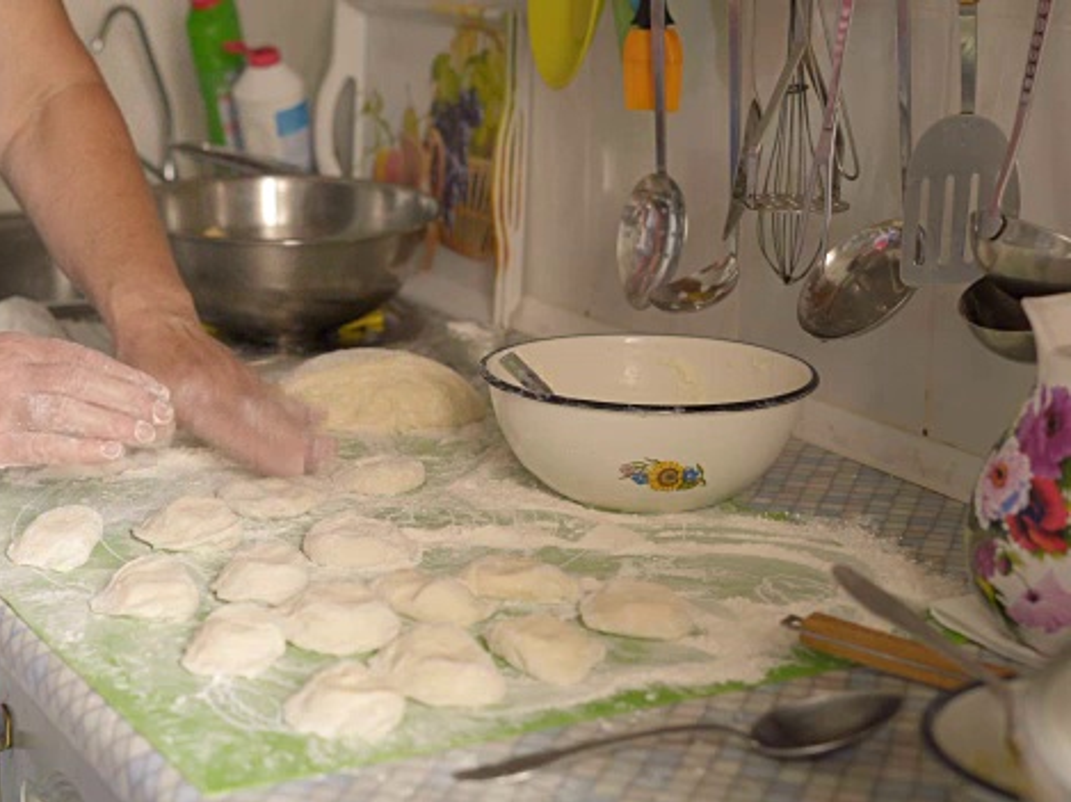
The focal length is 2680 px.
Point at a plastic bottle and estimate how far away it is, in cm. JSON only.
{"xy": [275, 110], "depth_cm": 242.8}
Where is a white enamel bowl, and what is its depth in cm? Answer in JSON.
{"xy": [649, 416], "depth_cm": 160.8}
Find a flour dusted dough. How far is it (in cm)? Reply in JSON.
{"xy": [384, 391], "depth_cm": 186.6}
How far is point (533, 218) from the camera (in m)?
2.169
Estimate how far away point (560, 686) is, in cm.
142.0
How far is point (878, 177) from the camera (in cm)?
172.3
